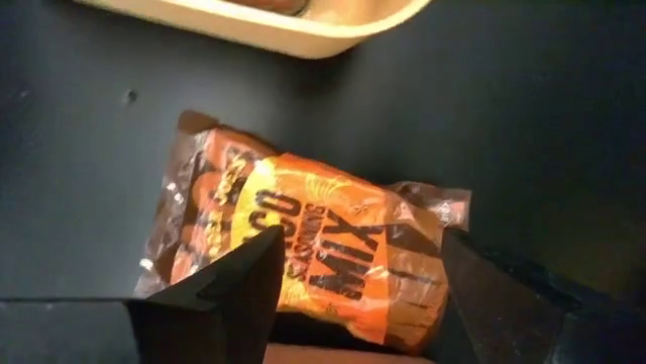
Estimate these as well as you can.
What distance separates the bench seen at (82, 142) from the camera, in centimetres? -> 12.8 cm
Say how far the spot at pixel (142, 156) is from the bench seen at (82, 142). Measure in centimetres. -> 2.3 cm
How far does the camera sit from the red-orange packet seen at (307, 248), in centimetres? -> 13.0 cm
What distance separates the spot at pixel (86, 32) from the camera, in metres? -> 0.123 m
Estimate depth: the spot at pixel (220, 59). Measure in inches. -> 5.1 in
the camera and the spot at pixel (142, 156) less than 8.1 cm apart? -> no
